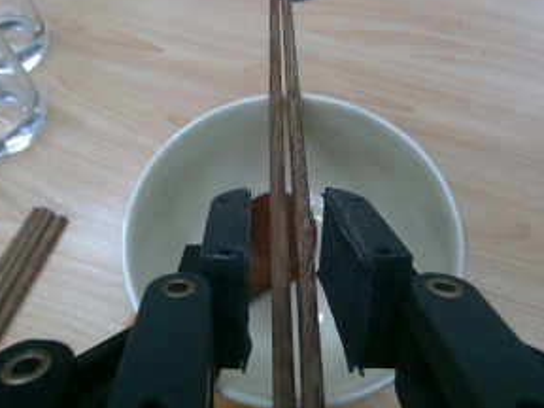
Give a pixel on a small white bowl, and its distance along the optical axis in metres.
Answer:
(399, 176), 0.170 metres

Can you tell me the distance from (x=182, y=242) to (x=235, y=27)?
19.0cm

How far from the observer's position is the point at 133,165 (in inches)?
9.64

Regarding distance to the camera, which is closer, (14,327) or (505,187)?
(14,327)

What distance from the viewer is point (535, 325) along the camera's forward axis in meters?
0.196

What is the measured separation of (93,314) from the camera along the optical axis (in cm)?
20.4

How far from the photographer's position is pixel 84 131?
0.259 m

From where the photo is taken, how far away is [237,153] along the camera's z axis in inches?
7.45

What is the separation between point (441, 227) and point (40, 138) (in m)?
0.242

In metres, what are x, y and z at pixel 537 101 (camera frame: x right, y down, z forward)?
(0.162, -0.063, 0.257)

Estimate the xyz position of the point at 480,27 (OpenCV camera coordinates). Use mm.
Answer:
(145, -123, 289)

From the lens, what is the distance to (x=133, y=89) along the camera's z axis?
0.274m

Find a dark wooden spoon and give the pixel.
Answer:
(261, 244)

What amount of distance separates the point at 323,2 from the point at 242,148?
18.2 centimetres

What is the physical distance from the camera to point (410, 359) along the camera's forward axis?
7.3 centimetres

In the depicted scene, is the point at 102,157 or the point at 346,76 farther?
the point at 346,76

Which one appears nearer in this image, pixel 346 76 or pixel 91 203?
pixel 91 203

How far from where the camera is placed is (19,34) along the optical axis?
284 mm

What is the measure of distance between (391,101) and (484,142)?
2.32 inches
